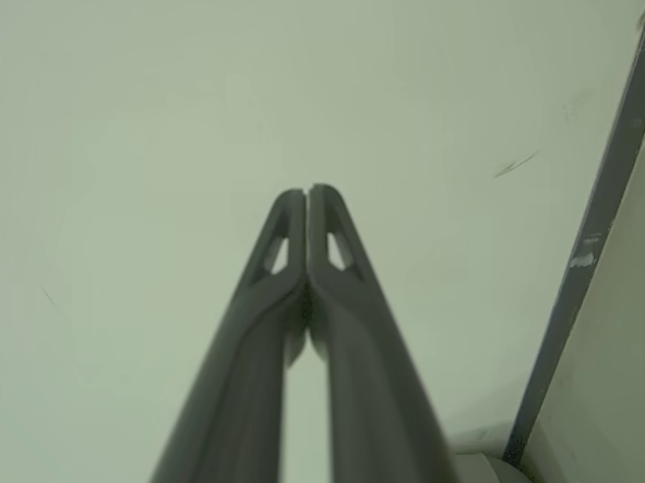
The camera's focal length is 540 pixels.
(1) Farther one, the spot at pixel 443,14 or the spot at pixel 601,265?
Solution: the spot at pixel 601,265
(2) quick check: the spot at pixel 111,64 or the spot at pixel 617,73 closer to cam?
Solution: the spot at pixel 111,64
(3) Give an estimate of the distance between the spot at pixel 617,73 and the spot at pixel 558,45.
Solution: about 9.1 cm
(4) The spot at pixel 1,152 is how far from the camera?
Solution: about 50.4 cm
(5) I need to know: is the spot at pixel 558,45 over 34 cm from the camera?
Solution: yes
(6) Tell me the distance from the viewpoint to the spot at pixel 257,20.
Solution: about 49.2 cm
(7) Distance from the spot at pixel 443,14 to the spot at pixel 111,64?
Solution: about 33.3 cm
